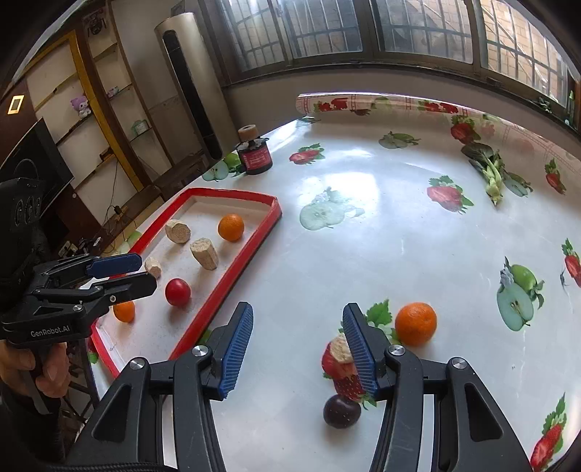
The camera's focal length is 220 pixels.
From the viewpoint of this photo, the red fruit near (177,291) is 22.2 centimetres away.
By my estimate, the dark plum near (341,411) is 12.4 centimetres from the camera.
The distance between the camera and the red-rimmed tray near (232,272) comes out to 22.9 centimetres.
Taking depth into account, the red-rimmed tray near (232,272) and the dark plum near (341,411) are 16.9 centimetres apart.
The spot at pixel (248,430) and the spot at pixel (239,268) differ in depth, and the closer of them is the spot at pixel (248,430).
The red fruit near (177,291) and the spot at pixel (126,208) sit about 194.8 centimetres from each other.
